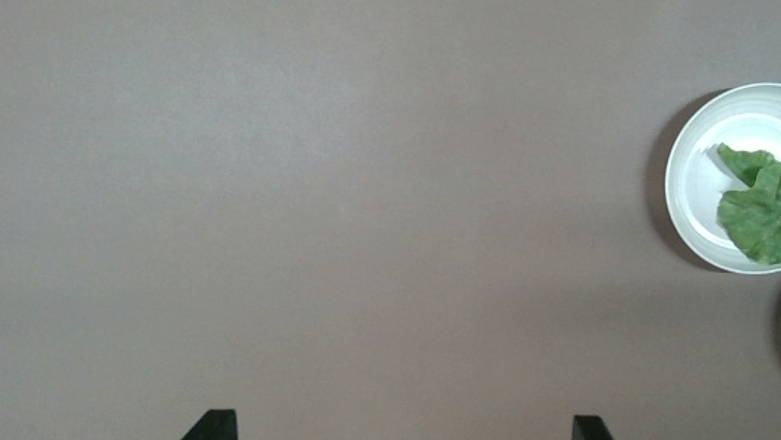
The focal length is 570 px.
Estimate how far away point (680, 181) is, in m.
0.598
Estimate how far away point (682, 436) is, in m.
0.646
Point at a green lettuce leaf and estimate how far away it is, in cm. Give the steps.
Location: (774, 220)
Edge pixels: (772, 156), (772, 264)
Apparent size = 264 − 156 = 108 px
Actual size ≈ 11.5 cm
Depth = focal length × actual size / apparent size = 570 × 11.5 / 108 = 60.7 cm
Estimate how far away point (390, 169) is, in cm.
61.1
